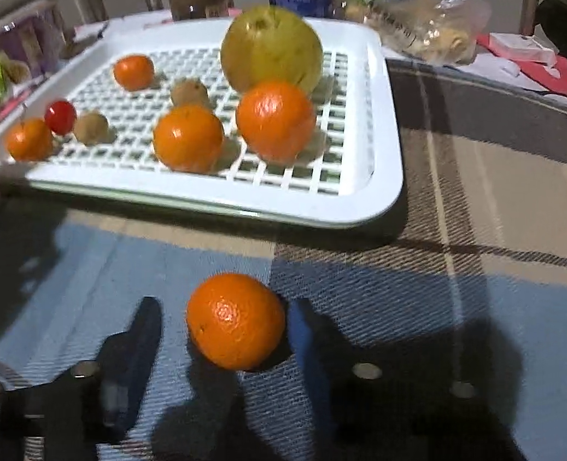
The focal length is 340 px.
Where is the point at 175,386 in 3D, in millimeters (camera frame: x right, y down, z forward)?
(-43, 67, 127)

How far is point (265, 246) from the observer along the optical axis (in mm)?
170

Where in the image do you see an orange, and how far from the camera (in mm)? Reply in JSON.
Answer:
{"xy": [234, 320], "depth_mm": 114}

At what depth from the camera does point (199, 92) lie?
223 millimetres

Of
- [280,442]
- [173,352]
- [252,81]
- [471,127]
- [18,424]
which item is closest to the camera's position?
[18,424]

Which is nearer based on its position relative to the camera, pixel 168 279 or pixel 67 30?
pixel 168 279

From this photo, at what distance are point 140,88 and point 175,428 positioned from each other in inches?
10.51

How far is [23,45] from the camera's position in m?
0.309

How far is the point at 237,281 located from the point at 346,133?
0.131 meters

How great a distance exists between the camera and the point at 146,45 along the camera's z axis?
32.3 cm

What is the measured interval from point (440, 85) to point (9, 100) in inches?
20.48

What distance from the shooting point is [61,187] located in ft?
0.521

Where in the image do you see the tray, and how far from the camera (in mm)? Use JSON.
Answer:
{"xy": [378, 161], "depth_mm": 157}

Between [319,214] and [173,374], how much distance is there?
0.092m

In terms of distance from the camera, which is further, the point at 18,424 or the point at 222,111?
the point at 222,111

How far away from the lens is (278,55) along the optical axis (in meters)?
0.184

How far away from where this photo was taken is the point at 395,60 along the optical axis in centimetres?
30.3

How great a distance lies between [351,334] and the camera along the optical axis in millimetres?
141

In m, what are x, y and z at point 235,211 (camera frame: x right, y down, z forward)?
(-0.021, -0.008, 0.144)
